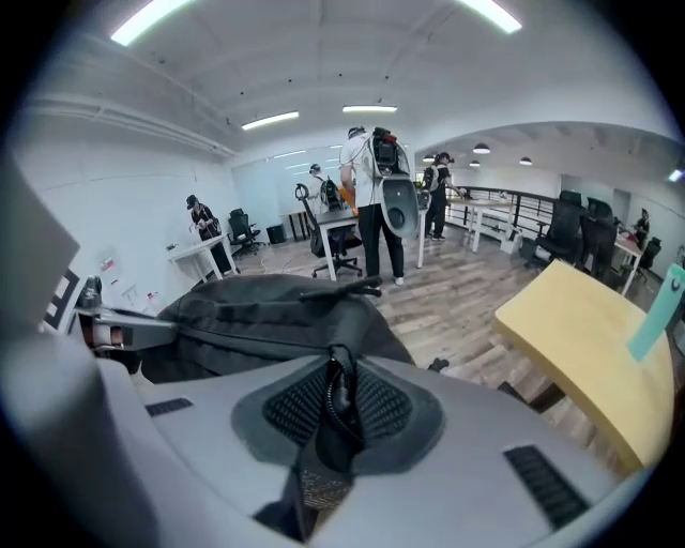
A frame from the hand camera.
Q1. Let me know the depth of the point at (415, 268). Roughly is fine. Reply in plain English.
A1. The range from the camera to the point at (415, 268) is 2.1 metres.

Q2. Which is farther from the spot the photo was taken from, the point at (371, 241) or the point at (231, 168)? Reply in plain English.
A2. Measured from the camera, the farther of the point at (371, 241) and the point at (231, 168) is the point at (231, 168).

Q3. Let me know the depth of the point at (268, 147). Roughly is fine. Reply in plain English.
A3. The camera sees the point at (268, 147) at a depth of 3.5 metres.

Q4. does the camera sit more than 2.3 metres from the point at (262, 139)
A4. Yes.

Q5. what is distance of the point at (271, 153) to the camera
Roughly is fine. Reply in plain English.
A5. The camera sees the point at (271, 153) at a depth of 3.7 metres.

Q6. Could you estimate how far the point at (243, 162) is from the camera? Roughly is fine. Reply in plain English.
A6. From the viewpoint of this photo, the point at (243, 162) is 3.6 metres away.

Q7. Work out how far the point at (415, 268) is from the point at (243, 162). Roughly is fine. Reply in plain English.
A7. The point at (243, 162) lies at a distance from the point at (415, 268) of about 5.2 metres.

